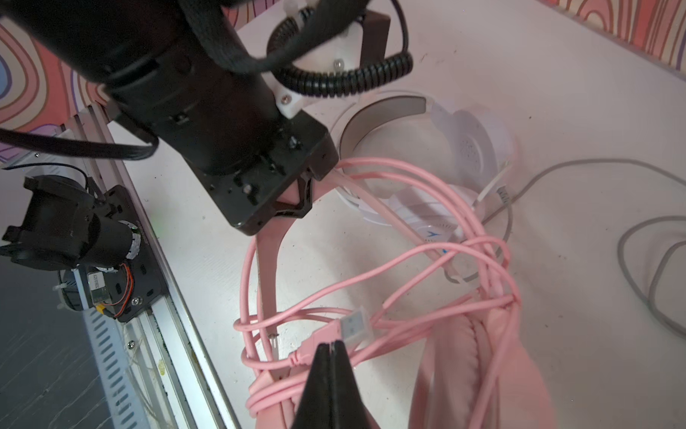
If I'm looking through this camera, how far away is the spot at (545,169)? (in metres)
0.34

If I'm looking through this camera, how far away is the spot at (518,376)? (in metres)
0.13

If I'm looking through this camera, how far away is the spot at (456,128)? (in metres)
0.31

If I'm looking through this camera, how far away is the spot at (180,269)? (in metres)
0.35

